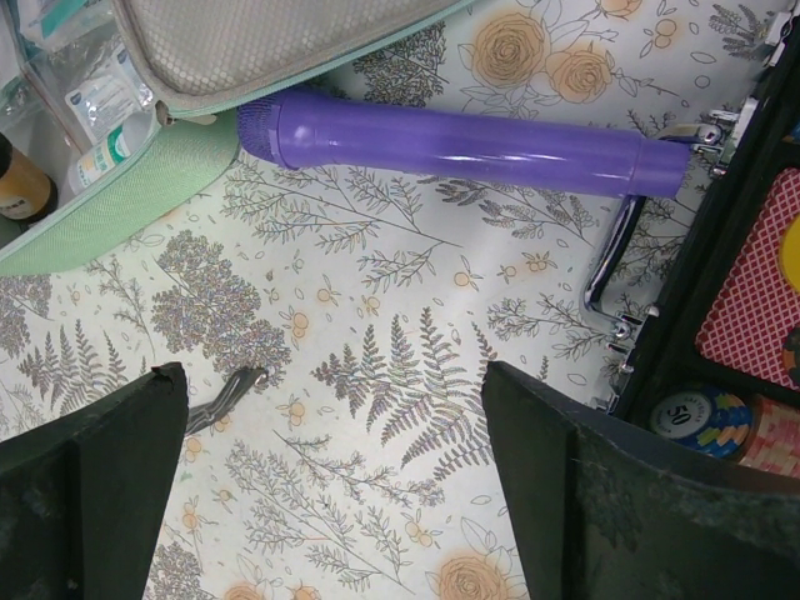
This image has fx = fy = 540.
How far away is the purple tube located at (464, 136) from the hand's fingertips?
[1] 51 millimeters [2] 172 millimeters [3] 77 millimeters [4] 115 millimeters
2
